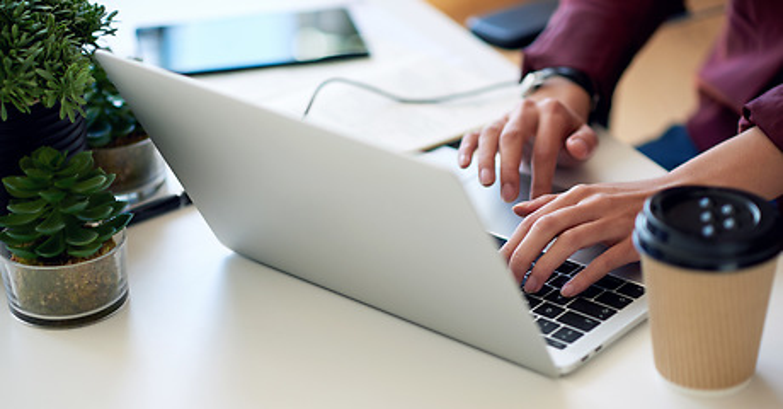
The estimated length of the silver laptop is thirty-six centimetres.
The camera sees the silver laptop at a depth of ninety-two centimetres.
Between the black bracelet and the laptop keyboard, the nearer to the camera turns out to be the laptop keyboard.
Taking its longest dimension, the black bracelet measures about six centimetres.
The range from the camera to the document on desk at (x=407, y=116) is one hundred twenty-three centimetres.
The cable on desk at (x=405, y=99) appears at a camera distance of one hundred twenty-six centimetres.
